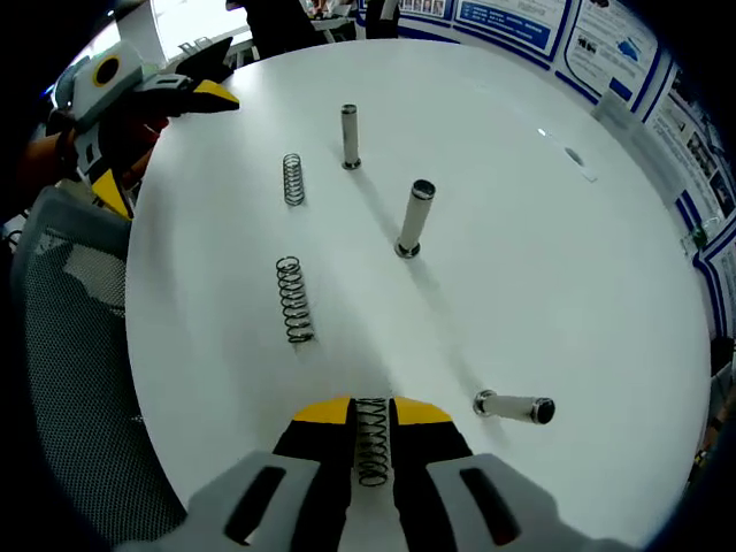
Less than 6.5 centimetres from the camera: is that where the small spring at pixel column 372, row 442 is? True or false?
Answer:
false
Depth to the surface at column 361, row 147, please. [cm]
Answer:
19.9 centimetres
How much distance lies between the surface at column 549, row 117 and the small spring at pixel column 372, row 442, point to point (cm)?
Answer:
55.8 centimetres
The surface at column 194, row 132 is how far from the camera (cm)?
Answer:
23.2 centimetres
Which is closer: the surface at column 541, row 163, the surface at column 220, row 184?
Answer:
the surface at column 220, row 184
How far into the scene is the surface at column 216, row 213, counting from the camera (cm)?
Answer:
16.8 centimetres
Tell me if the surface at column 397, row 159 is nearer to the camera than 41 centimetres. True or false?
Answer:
true
